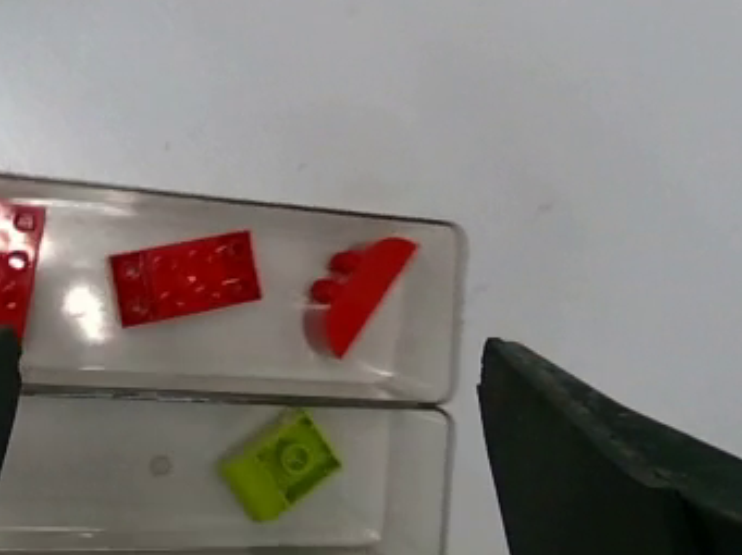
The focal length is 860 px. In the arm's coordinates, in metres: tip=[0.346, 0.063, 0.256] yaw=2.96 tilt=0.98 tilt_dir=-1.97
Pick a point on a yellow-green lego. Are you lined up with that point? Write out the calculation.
Yellow-green lego: pixel (281, 460)
Where the gripper would land if lowered vertically: (97, 325)
Offset right in the image ≈ 0.079 m
Offset up in the image ≈ -0.059 m
Image right, in the arm's axes = (cos(yaw), sin(yaw)) = (cos(2.96), sin(2.96)) = (-0.984, 0.181)
Image up, in the arm's axes = (-sin(yaw), cos(yaw)) = (-0.181, -0.984)
Move = offset right · image right + offset up · image up = 0.079 · (-0.984, 0.181) + (-0.059) · (-0.181, -0.984) = (-0.067, 0.072) m
Goal = tip + move = (0.346, 0.063) + (-0.067, 0.072) = (0.279, 0.135) m
Distance to move = √((-0.067)² + 0.072²) = 0.098 m
Lined up (within 0.02 m)? 0.098 ≥ 0.02, so no
